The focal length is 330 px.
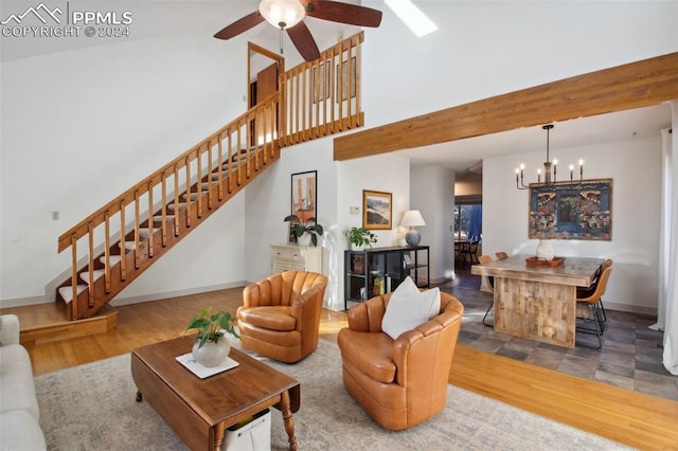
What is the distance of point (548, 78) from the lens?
2963 millimetres

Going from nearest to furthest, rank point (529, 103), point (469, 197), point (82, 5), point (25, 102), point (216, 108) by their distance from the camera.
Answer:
1. point (529, 103)
2. point (82, 5)
3. point (25, 102)
4. point (216, 108)
5. point (469, 197)

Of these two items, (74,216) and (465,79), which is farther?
(74,216)

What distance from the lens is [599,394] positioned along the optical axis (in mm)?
2592

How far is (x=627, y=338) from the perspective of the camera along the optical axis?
3.84 metres

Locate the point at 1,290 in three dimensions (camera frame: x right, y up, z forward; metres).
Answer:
(-4.53, -0.87, 4.39)

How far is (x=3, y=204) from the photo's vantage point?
4.37 m

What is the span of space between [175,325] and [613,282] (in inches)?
257

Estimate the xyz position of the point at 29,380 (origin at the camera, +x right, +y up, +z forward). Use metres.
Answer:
(-1.93, -0.97, 2.04)

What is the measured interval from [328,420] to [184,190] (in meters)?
4.74

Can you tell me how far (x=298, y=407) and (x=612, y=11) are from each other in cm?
382

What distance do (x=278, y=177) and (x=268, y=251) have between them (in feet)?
4.56

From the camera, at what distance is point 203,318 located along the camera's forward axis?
2127mm

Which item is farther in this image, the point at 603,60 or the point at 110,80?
the point at 110,80

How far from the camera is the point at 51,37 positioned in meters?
4.17

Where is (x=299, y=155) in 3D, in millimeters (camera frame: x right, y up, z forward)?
(-673, 1193, 5539)

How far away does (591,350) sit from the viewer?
3469mm

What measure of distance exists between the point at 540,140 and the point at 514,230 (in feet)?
5.90

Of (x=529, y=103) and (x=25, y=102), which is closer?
(x=529, y=103)

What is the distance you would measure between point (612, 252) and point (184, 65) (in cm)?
787

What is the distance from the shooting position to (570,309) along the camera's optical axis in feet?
11.8

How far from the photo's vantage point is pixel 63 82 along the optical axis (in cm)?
473

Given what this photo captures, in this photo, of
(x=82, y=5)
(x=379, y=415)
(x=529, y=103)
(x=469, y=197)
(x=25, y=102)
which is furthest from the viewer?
(x=469, y=197)
